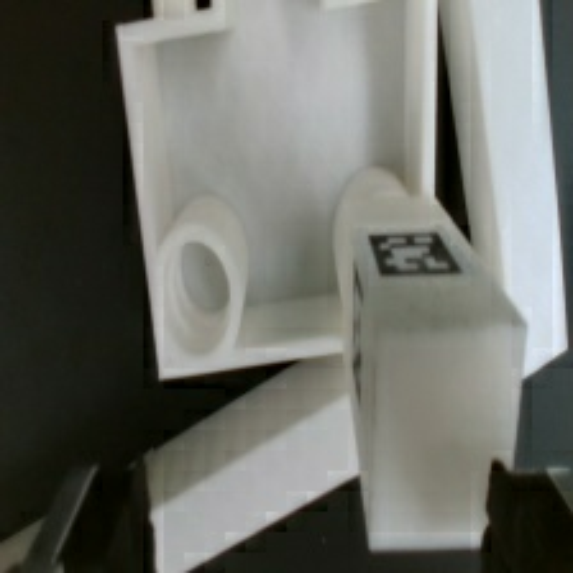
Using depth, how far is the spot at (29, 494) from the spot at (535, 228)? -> Approx. 22.6 cm.
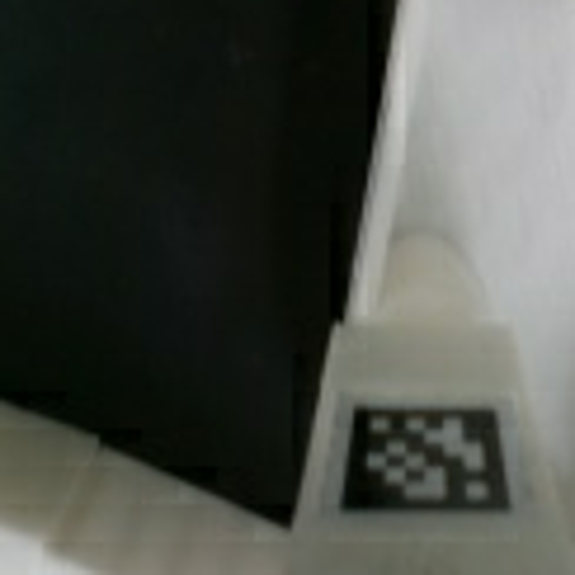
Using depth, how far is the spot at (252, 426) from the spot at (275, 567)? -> Approx. 2.2 cm.
